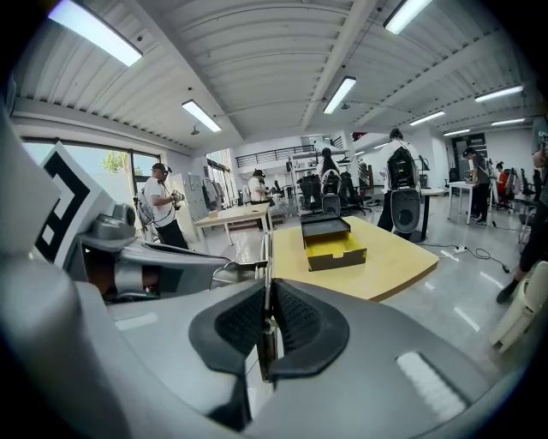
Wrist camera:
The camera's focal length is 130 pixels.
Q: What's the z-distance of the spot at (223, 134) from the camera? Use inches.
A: 387.0 in
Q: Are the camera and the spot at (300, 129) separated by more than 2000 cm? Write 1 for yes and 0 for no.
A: 0
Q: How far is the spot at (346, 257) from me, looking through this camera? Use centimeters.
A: 113.0 cm
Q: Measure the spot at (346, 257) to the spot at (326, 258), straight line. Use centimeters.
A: 19.7 cm
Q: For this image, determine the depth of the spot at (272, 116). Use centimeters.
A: 835.6 cm
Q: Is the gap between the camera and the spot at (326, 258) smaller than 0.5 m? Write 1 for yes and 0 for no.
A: 0
